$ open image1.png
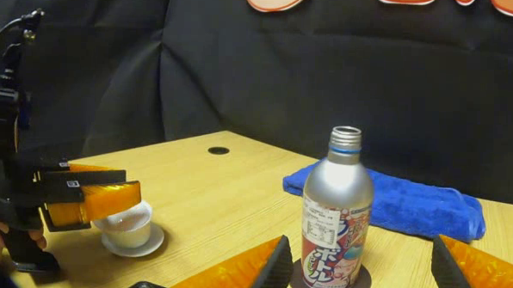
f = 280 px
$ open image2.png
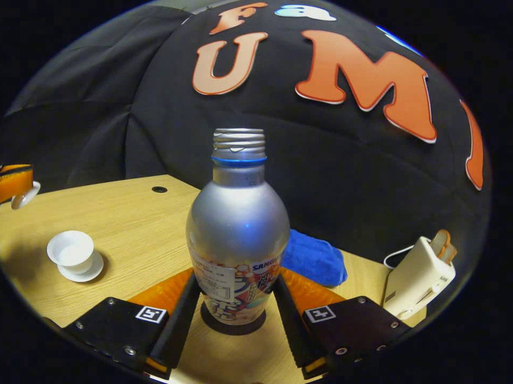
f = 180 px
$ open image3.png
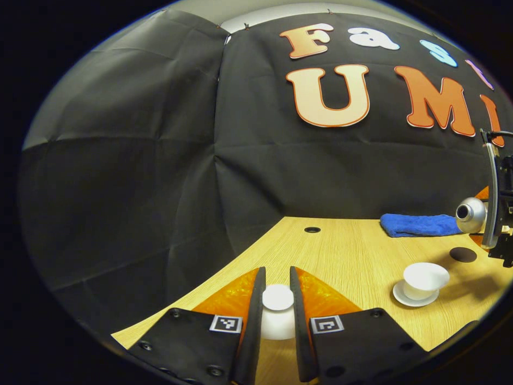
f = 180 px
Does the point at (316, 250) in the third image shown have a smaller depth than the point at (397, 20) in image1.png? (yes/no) No.
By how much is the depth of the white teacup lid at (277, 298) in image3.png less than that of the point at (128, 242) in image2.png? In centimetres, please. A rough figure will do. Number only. 16
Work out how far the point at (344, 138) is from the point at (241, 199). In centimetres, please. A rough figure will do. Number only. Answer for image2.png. 33
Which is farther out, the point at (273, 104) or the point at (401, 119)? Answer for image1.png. point at (273, 104)
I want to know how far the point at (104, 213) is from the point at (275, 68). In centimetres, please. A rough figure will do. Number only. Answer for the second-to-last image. 59
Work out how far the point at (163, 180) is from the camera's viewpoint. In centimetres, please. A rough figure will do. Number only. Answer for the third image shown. 47
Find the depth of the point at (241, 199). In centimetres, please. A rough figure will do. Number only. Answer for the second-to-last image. 8
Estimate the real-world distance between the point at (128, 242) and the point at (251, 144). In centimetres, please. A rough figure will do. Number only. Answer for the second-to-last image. 33
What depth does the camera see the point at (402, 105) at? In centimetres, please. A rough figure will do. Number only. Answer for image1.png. 13
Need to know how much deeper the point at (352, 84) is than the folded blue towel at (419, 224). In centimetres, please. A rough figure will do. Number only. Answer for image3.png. 8
